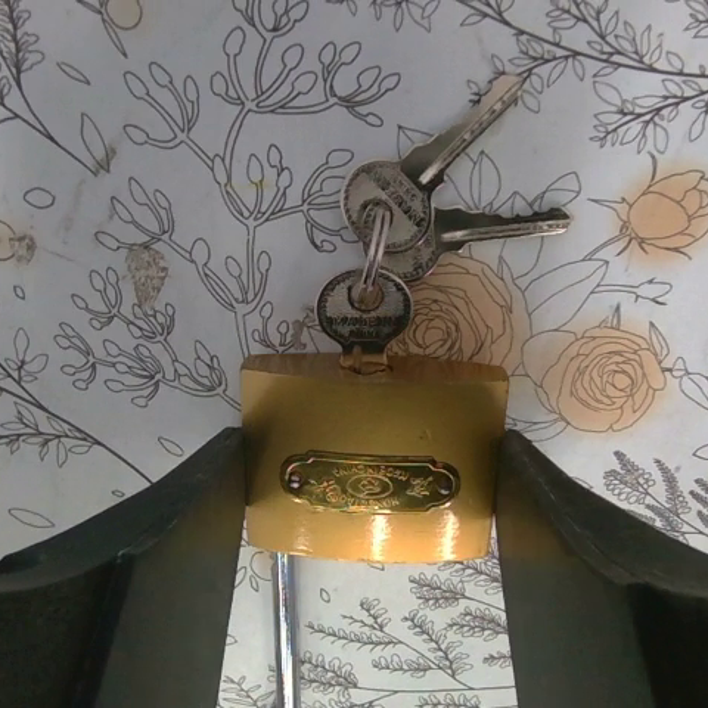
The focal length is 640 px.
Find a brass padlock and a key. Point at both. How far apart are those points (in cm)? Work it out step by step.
Brass padlock: at (372, 443), depth ~ 13.2 cm
Key: at (398, 183), depth ~ 13.1 cm
Offset in the image plane ~ 5.4 cm
Depth offset = 13.2 - 13.1 = 0.1 cm
Total distance = sqrt(offset in the image plane**2 + depth offset**2) = sqrt(5.4**2 + 0.1**2) = 5.4 cm
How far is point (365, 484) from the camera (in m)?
0.134
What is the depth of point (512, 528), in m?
0.120
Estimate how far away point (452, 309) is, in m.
0.141
